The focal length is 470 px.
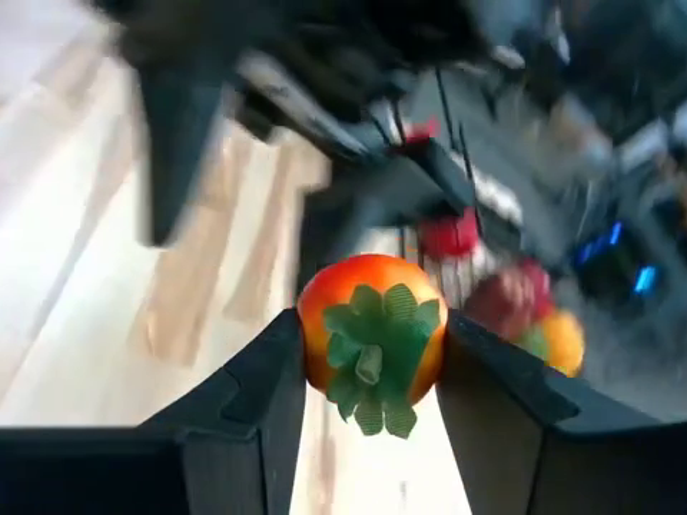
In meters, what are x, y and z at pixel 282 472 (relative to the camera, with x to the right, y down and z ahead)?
(-0.010, 0.034, 0.074)

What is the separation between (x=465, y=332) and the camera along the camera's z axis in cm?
9.4

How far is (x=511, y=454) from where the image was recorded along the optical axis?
0.073m

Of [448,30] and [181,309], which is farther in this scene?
[181,309]

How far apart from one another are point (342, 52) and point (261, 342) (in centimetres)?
12.7

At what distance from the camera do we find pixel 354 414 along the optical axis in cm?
9.5

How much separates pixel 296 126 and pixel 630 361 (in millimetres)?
3522

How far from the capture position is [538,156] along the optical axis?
14.753 ft

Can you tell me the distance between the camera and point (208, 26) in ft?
0.430

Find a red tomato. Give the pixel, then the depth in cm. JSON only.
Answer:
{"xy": [374, 351], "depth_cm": 9.1}

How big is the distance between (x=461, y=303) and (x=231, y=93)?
0.425 meters

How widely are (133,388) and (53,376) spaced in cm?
4.2

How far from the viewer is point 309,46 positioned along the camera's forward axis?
6.63 inches

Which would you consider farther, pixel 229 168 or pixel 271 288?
pixel 229 168

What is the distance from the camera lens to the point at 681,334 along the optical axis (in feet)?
10.744

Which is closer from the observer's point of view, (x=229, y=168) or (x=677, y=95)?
(x=229, y=168)

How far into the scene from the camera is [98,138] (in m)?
0.350

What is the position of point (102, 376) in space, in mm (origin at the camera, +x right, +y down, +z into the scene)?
(-135, 67, 258)
